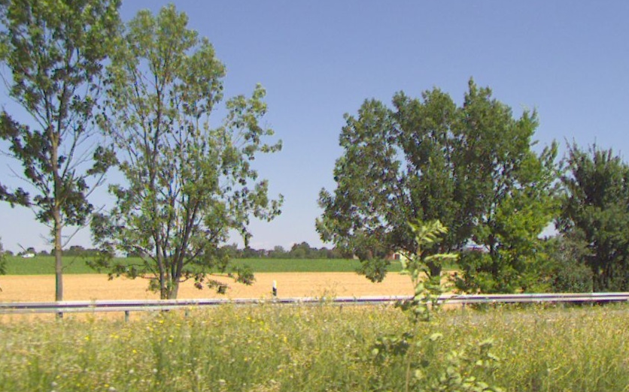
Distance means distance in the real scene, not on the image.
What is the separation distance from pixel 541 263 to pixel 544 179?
4116 mm

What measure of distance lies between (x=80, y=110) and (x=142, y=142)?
10.8 ft

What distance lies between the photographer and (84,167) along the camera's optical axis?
2586cm

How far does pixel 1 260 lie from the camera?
895 inches

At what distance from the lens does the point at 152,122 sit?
28806 millimetres

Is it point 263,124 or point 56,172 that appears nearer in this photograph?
point 56,172

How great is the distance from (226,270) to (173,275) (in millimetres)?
2087

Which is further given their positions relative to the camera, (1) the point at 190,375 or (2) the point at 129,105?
(2) the point at 129,105

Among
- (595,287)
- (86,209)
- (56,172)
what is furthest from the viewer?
(595,287)

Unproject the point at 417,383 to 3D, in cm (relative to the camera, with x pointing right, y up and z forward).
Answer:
(44, -78, 320)

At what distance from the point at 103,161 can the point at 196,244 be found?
456 centimetres

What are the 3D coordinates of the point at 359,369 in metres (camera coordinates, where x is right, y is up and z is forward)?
(0.19, -0.73, 3.20)

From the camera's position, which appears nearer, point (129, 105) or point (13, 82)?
point (13, 82)

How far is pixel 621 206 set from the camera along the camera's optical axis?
132 ft

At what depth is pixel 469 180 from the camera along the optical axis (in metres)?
32.6

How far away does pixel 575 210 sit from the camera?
38.9 meters

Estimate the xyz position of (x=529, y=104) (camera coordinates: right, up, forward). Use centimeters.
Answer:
(993, 402, 3565)

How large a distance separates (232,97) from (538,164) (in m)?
16.7

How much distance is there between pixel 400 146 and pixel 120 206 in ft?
42.1

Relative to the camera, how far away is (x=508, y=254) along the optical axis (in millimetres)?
34930

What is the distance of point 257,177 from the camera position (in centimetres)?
2825

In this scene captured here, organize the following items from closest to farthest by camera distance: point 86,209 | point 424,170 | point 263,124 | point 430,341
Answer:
point 430,341
point 86,209
point 263,124
point 424,170

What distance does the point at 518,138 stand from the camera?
34.8 metres
